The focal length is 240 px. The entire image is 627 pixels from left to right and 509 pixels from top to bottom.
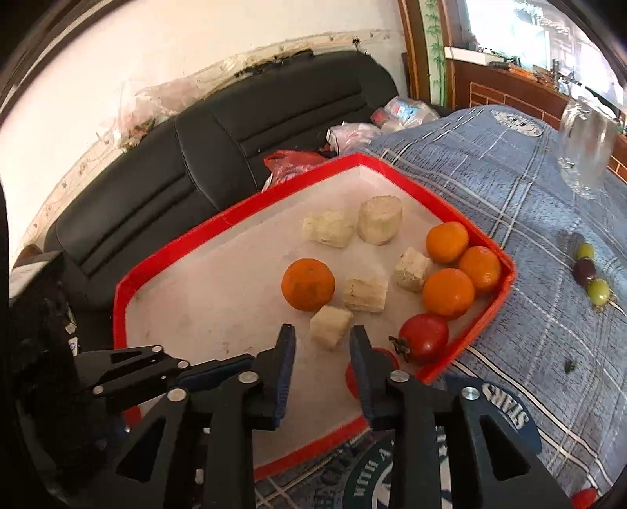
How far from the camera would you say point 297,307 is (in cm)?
15.8

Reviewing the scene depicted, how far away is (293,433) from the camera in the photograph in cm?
12.2

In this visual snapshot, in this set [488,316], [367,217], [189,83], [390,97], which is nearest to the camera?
[488,316]

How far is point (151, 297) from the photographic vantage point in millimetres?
195

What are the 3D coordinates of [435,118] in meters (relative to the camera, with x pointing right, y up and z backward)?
(0.450, 0.590, -0.724)

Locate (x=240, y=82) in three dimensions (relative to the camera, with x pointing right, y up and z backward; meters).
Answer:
(-0.321, 0.752, -0.716)

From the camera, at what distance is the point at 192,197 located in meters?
0.75

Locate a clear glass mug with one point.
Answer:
[586,149]

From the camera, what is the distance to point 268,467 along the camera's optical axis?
0.310ft

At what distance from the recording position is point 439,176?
0.23 meters

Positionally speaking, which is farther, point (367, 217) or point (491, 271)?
point (367, 217)

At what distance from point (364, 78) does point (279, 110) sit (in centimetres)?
46.1

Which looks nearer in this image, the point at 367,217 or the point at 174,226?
the point at 367,217

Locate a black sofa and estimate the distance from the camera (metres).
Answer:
(196, 157), 0.700 metres

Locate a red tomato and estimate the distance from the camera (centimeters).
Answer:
[425, 338], 12.2 centimeters

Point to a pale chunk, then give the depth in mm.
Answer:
[330, 326], 140 mm

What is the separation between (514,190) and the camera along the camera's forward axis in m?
0.18

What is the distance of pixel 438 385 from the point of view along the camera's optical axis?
0.12 meters

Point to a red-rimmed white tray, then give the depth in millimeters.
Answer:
(220,219), 213 millimeters

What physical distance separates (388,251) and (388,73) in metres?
1.27

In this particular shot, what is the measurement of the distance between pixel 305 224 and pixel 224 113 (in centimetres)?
80.3

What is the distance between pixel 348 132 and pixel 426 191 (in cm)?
67.5
